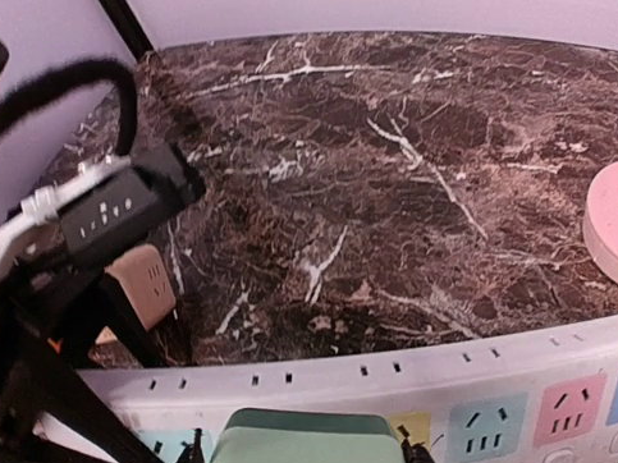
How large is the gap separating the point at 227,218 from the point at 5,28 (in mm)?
492

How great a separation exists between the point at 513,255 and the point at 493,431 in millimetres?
157

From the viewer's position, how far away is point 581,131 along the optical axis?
325 millimetres

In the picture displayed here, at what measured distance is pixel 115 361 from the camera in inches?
12.81

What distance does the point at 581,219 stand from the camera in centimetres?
28.0

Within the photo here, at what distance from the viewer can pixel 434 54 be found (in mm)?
441

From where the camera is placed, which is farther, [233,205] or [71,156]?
[71,156]

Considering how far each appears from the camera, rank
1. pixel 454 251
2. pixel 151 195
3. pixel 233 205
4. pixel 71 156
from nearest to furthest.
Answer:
pixel 151 195
pixel 454 251
pixel 233 205
pixel 71 156

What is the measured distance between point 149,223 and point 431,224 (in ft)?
0.753

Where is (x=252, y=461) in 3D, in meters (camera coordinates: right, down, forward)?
(-0.011, 0.043, 0.074)

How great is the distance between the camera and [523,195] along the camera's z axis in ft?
1.007

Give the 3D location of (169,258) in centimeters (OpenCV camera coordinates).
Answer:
(-12.4, 2.4, 37.5)

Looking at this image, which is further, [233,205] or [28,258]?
[233,205]

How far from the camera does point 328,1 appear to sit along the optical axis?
52.5cm

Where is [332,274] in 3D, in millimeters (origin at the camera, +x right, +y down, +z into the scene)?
(17, 31, 318)

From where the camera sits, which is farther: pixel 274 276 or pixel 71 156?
pixel 71 156

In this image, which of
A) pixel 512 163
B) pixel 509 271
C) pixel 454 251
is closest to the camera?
pixel 509 271

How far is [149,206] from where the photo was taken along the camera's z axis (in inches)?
5.36

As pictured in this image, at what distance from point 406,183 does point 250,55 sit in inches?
12.72

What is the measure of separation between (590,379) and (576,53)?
38.6 centimetres

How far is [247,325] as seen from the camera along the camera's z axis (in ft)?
1.024

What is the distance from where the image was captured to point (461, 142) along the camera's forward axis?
0.356 metres

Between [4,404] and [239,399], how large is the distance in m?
0.087
